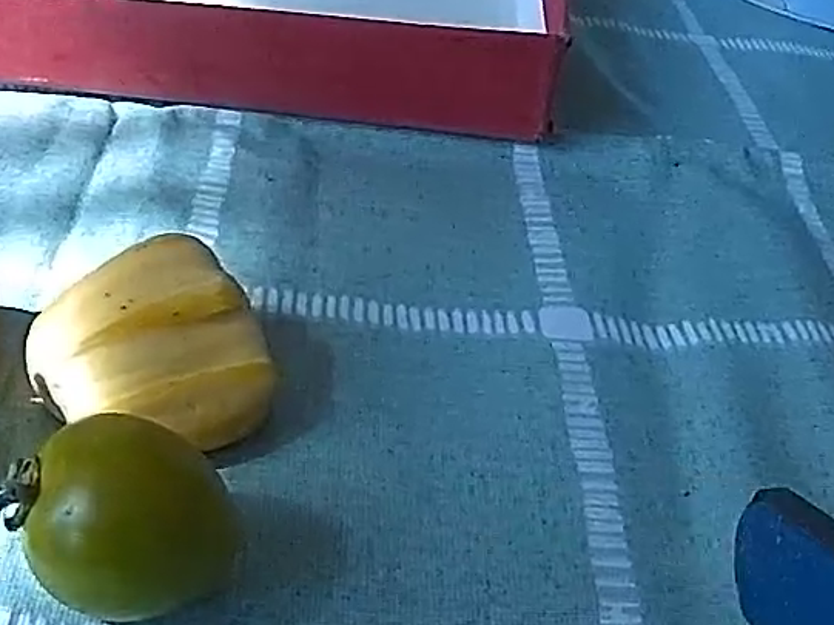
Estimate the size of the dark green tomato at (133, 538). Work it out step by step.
Actual size ≈ 3.6 cm
Opposite edges: (60, 427), (181, 610)
Size in pixels = √((181 - 60)² + (610 - 427)²) = 219 px
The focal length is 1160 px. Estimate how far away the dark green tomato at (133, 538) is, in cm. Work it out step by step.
Depth = focal length × actual size / size in pixels = 1160 × 3.6 / 219 = 19.1 cm
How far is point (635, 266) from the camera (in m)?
0.303
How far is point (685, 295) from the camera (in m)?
0.294
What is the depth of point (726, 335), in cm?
27.7
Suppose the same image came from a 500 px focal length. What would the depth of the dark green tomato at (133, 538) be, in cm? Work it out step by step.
Depth = focal length × actual size / size in pixels = 500 × 3.6 / 219 = 8.2 cm
